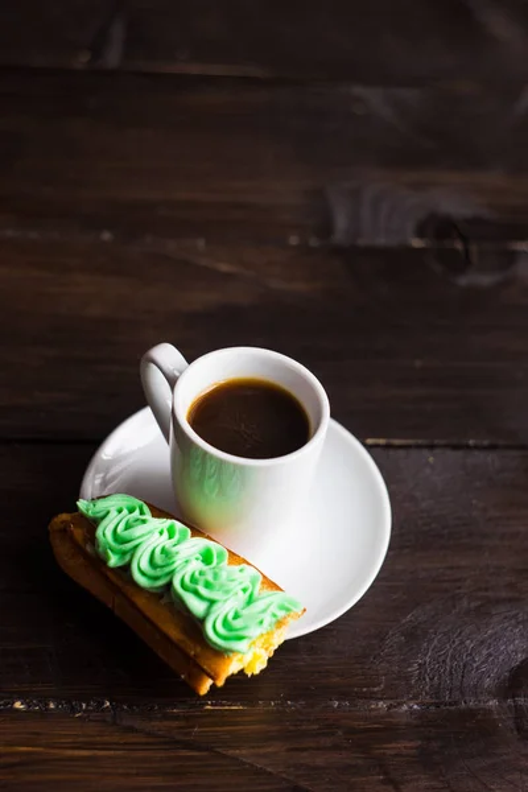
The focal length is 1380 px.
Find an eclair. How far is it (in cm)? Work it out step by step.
Location: (176, 589)
Endpoints: (60, 515), (273, 650)
Size in the image = √((273 − 60)² + (650 − 515)²) = 252 px
Actual size ≈ 9.6 cm
Depth = focal length × actual size ÷ size in the image = 1380 × 9.6 ÷ 252 = 52.6 cm
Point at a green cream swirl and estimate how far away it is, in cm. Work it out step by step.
Location: (186, 570)
Endpoints: (78, 502), (271, 628)
Size in the image = √((271 − 78)² + (628 − 502)²) = 230 px
Actual size ≈ 8.7 cm
Depth = focal length × actual size ÷ size in the image = 1380 × 8.7 ÷ 230 = 52.2 cm
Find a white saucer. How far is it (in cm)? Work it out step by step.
Location: (318, 533)
Endpoints: (97, 452), (384, 555)
Size in the image = √((384 − 97)² + (555 − 452)²) = 305 px
Actual size ≈ 12.8 cm
Depth = focal length × actual size ÷ size in the image = 1380 × 12.8 ÷ 305 = 57.9 cm
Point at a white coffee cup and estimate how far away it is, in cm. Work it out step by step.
Location: (226, 475)
Endpoints: (168, 343), (271, 539)
Size in the image = √((271 − 168)² + (539 − 343)²) = 221 px
Actual size ≈ 8.7 cm
Depth = focal length × actual size ÷ size in the image = 1380 × 8.7 ÷ 221 = 54.3 cm
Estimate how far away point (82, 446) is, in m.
0.617
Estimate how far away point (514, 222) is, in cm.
75.9
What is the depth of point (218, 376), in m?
0.561
